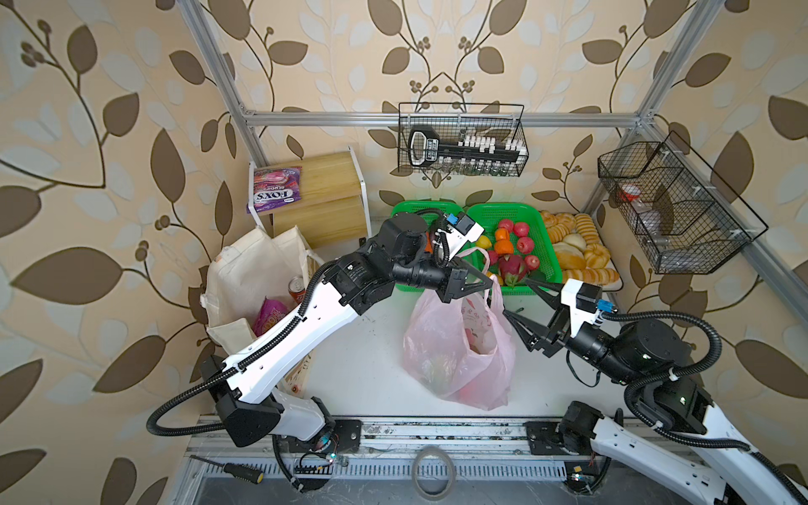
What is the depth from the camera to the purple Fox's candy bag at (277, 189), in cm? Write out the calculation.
Opposite edges: (252, 189), (302, 189)
Actual size ~ 12.6 cm
Apparent size = 302 - 252 = 50 px
Focal length ~ 310 px
Depth = focal length * actual size / apparent size = 310 * 12.6 / 50 = 78.1 cm
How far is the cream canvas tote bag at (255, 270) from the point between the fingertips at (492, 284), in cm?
61.6
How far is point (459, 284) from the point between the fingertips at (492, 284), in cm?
9.5
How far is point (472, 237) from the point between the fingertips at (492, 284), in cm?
10.4
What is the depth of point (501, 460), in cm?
72.2
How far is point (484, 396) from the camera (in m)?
0.68
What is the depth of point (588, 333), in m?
0.48
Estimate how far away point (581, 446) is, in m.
0.65
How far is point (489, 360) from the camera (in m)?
0.65
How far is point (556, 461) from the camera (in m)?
0.72
